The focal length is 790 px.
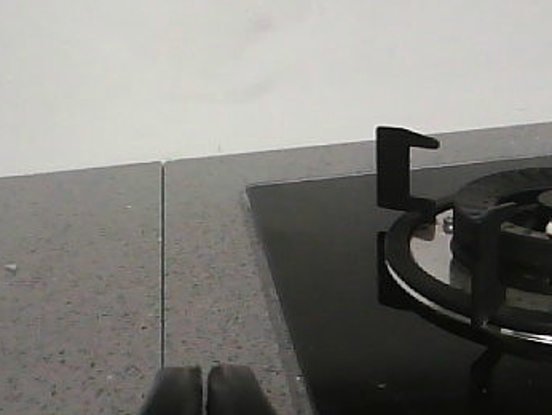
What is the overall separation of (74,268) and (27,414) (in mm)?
141

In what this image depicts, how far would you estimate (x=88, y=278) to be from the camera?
1.467 ft

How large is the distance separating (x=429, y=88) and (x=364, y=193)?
175 millimetres

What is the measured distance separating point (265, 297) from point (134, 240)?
126 millimetres

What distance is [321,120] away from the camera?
2.248ft

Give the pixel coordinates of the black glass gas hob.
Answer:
(527, 396)

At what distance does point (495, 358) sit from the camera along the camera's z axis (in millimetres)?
356

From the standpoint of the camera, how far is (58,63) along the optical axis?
0.633 meters

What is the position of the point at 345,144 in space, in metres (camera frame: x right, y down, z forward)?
(0.059, -0.054, 0.689)

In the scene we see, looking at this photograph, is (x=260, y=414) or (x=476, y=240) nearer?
(x=260, y=414)

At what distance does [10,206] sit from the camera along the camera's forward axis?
0.585m

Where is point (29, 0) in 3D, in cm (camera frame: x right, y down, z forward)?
(-19.4, -16.3, 61.7)

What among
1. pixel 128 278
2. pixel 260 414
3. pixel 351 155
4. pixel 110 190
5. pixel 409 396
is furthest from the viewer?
pixel 351 155

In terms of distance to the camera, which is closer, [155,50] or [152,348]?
[152,348]

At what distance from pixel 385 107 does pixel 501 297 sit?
339 mm

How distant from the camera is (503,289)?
394mm

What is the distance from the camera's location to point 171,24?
0.641m

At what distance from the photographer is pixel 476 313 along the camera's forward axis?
0.371 metres
